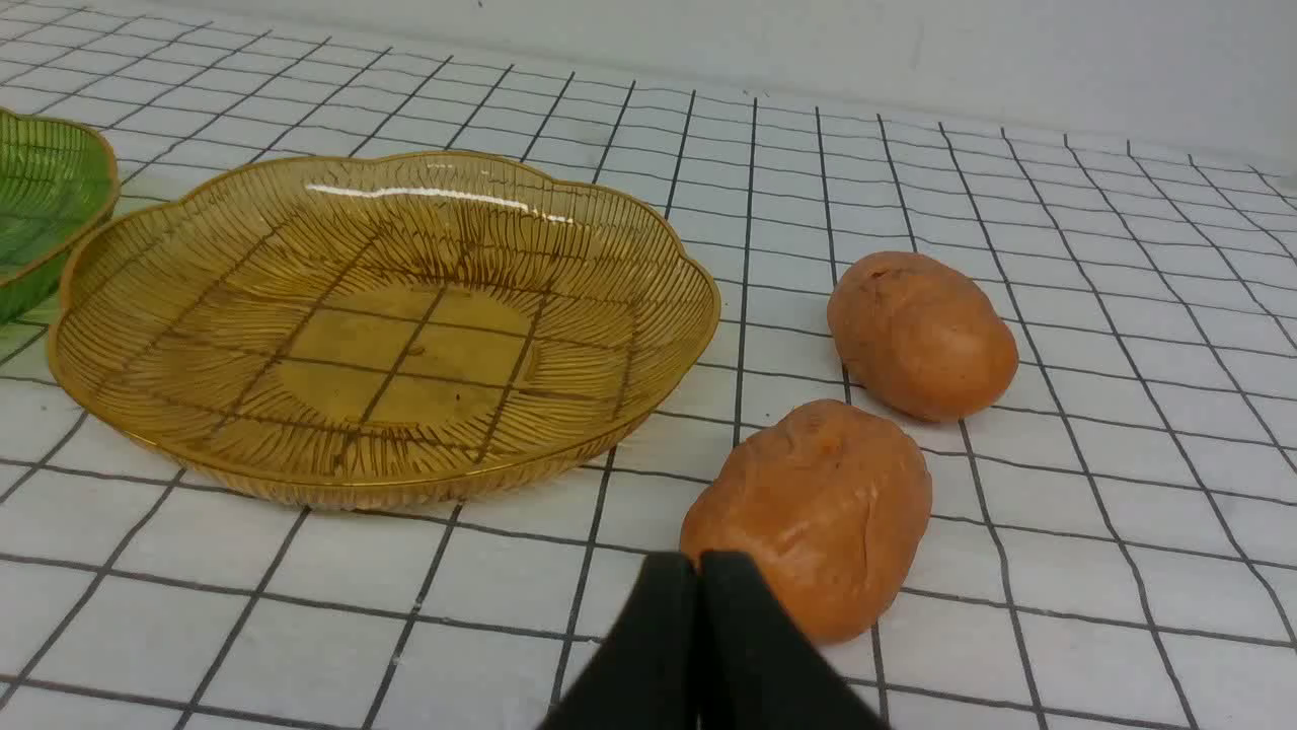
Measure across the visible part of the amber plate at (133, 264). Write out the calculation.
Real size ≈ 24.0 cm
Opposite edges: (47, 343), (720, 318)
Size in the image = √((720 - 47)² + (343 - 318)²) = 673 px
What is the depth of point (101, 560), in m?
0.290
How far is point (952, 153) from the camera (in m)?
0.668
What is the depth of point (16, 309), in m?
0.363
